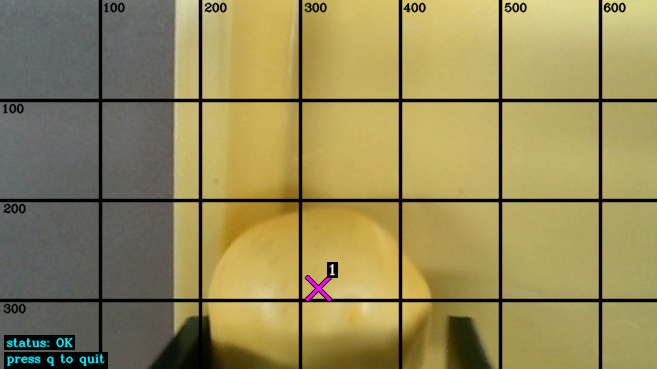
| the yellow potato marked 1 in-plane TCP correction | Left: 1 mm; up: 32 mm. |
